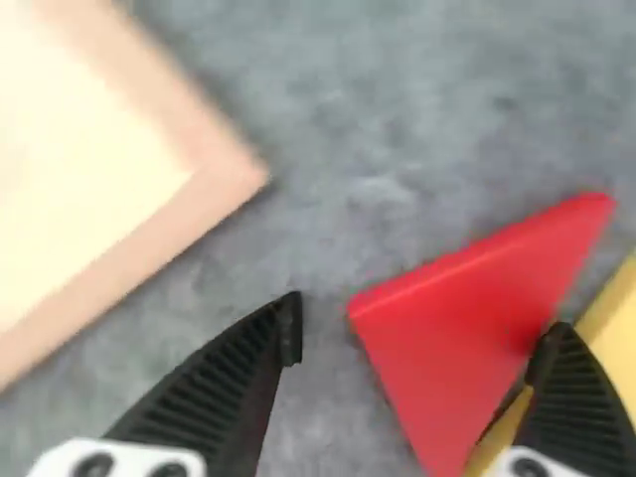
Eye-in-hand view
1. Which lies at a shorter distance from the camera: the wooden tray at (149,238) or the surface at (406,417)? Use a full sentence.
When the wooden tray at (149,238) and the surface at (406,417) are compared by distance to the camera, the closer is the wooden tray at (149,238).
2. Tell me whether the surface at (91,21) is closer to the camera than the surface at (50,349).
yes
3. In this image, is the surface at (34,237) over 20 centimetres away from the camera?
no
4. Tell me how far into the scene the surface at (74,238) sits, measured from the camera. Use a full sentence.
The camera is separated from the surface at (74,238) by 10.5 centimetres.
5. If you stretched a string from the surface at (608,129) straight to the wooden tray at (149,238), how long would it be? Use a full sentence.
The straight-line distance between the surface at (608,129) and the wooden tray at (149,238) is 11.0 centimetres.
